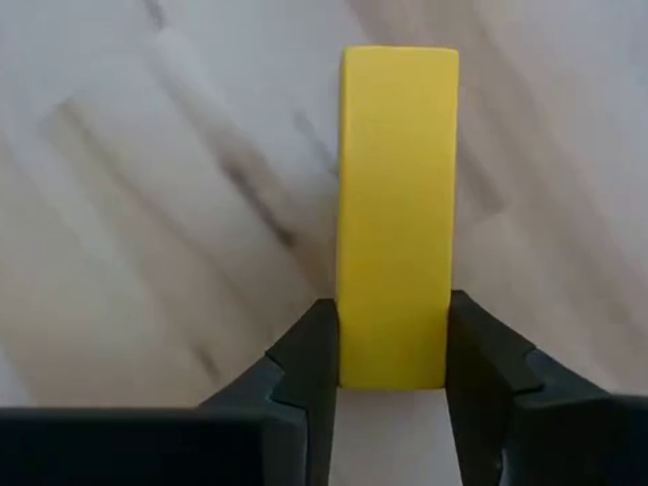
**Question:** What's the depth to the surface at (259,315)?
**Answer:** It's 11.0 cm away.

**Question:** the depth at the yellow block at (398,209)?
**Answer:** I'd estimate 8.9 cm.

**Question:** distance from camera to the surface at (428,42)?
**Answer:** 10.2 cm from the camera.

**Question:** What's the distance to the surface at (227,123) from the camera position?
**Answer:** 10.7 cm from the camera.

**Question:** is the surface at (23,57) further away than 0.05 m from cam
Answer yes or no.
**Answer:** Yes.

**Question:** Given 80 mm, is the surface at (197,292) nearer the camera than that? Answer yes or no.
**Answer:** No.

